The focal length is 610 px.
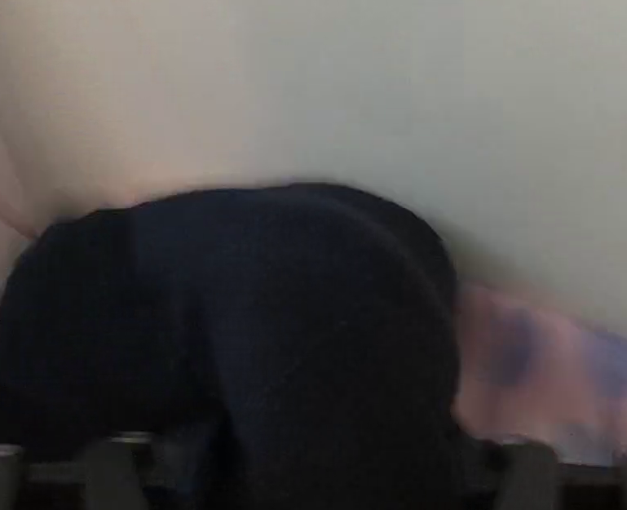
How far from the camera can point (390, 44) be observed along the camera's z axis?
0.173 m

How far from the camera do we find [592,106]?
143mm

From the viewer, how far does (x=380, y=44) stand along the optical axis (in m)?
0.175

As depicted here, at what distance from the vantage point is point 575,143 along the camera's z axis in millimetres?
153

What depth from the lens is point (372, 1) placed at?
0.167 metres

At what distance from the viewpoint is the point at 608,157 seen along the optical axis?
0.488 feet

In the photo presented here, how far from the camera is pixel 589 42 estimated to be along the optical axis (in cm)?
13.3

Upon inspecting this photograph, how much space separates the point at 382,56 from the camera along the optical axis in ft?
0.583

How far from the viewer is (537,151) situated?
6.41 inches
